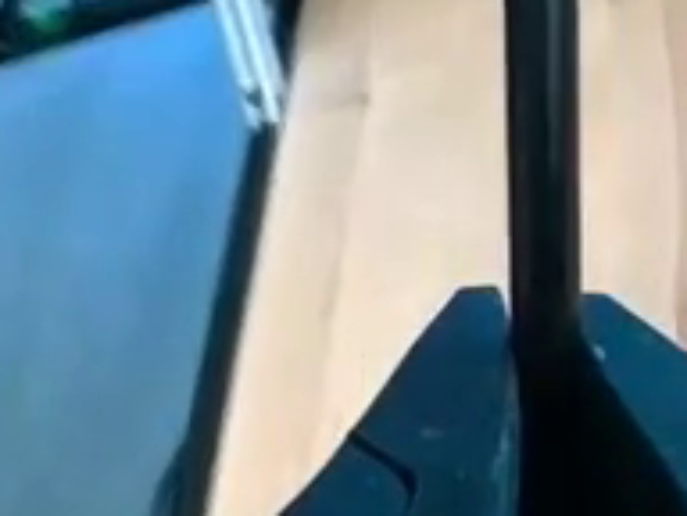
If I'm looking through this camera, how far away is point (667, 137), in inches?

18.2 in

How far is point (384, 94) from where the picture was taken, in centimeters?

54.9 cm

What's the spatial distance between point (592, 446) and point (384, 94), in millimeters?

473 mm

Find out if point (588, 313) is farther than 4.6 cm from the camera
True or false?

true

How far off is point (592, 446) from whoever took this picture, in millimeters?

85 mm

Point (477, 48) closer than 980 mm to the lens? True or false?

true

